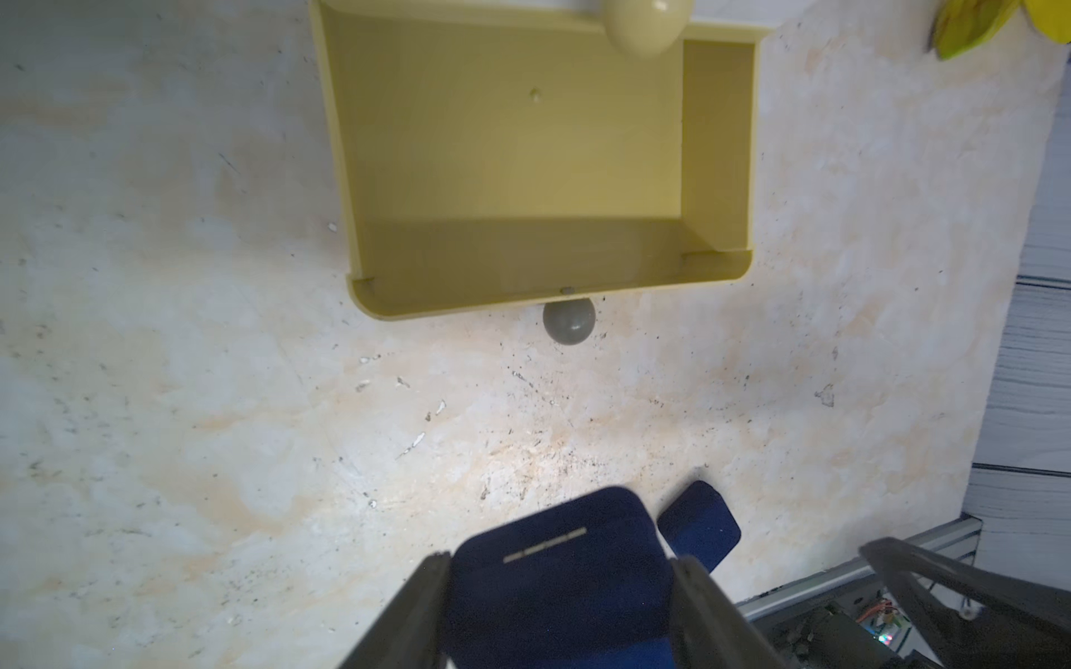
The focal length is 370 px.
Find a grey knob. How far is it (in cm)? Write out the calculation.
Position in the image: (570, 321)
Endpoints: (544, 325), (595, 320)
Span in the image = √((595 - 544)² + (325 - 320)²) = 51 px
Physical span ≈ 2.7 cm
Distance = focal length · physical span / span in the image = 370 · 2.7 / 51 = 19.6 cm
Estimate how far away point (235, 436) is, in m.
0.187
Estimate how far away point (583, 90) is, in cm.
21.2
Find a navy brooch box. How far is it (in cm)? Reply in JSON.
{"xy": [556, 556], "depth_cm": 8.4}
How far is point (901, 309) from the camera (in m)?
0.355
